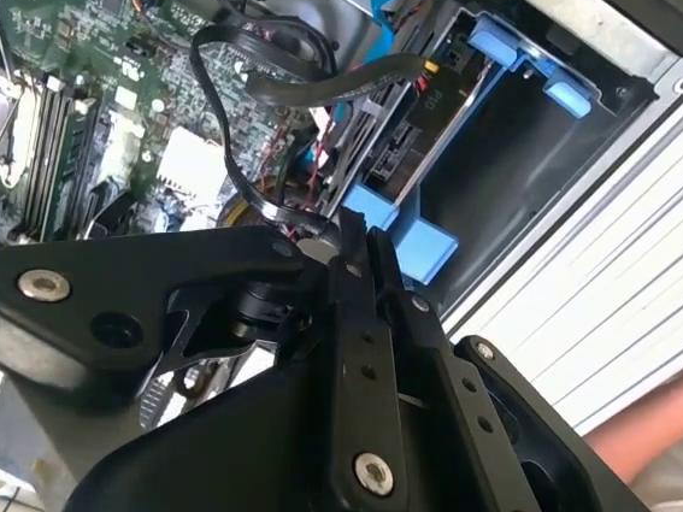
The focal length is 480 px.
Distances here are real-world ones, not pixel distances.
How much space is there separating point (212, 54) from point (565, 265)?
0.303m

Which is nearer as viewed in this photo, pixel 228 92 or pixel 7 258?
pixel 7 258

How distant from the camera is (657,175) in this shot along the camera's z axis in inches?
12.97

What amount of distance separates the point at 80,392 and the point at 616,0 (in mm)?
163

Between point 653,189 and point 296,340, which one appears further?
point 653,189

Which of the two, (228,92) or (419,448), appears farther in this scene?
(228,92)

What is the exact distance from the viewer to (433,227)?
0.650ft

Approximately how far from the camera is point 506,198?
0.217 meters

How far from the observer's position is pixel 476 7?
0.504 ft

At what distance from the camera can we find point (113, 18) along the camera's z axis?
0.297 metres

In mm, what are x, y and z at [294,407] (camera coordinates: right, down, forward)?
(-8, 26, 80)

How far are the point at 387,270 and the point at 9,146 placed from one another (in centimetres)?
34.9

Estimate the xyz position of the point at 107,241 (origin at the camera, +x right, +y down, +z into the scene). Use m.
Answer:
(-0.043, -0.003, 0.086)

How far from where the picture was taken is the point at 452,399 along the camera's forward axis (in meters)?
0.086

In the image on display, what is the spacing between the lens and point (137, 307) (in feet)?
0.253

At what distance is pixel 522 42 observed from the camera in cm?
15.9

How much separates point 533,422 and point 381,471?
47 millimetres

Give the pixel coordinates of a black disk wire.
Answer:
[215, 103]
